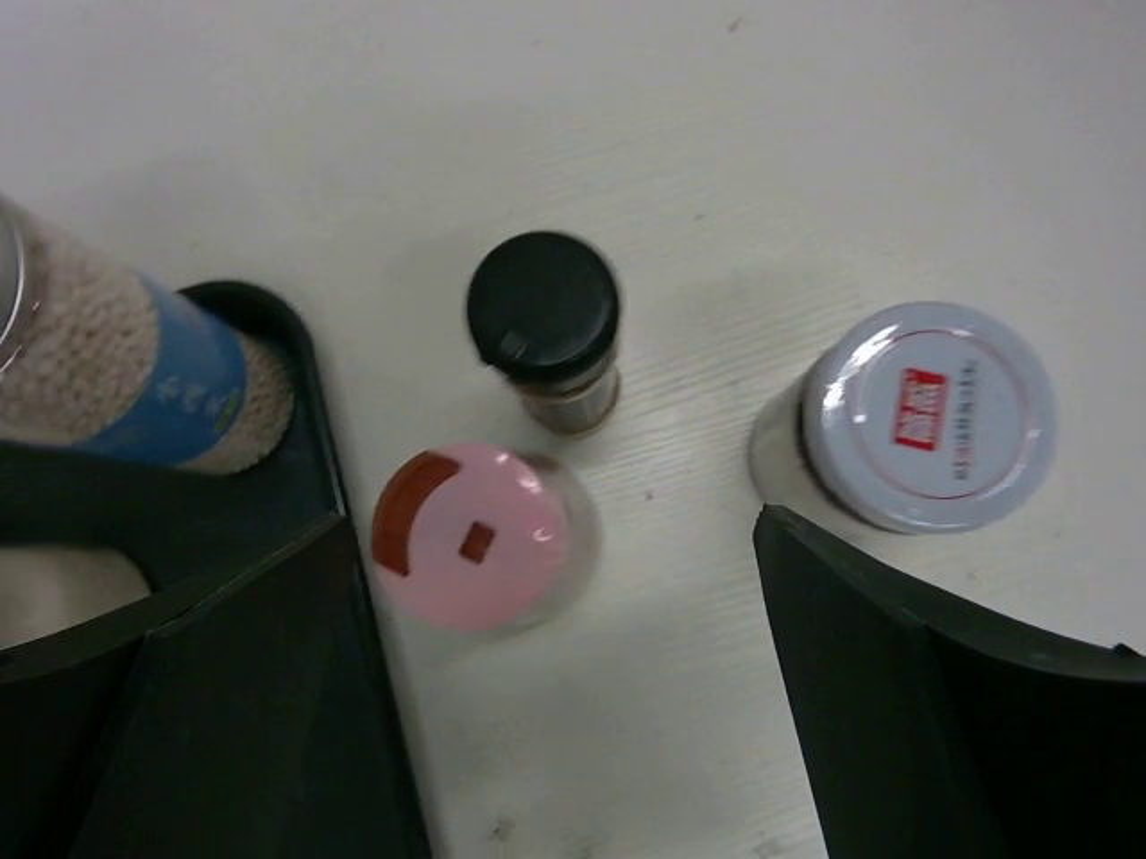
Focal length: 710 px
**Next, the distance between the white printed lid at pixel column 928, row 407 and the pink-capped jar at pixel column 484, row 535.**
Around 0.118 m

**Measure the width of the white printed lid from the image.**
Around 0.063 m

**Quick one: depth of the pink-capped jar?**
Around 0.171 m

